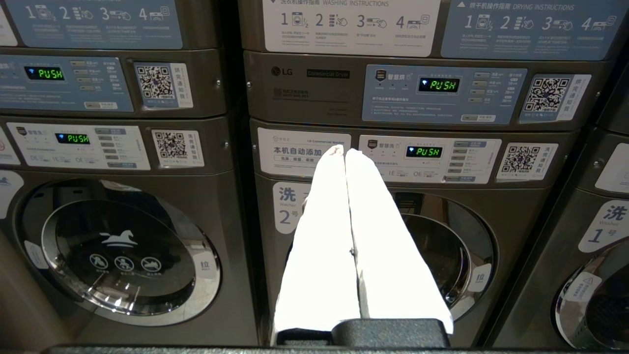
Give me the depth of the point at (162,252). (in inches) Maybe 33.9 inches.
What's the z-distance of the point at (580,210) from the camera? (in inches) Somewhere near 27.7 inches.
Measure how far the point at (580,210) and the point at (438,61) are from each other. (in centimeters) It comes to 48.5 centimeters.
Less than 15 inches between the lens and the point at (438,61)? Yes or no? no
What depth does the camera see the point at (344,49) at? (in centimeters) It's roughly 54.4 centimeters from the lens.
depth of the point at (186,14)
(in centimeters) The point at (186,14) sits about 54.1 centimeters away.
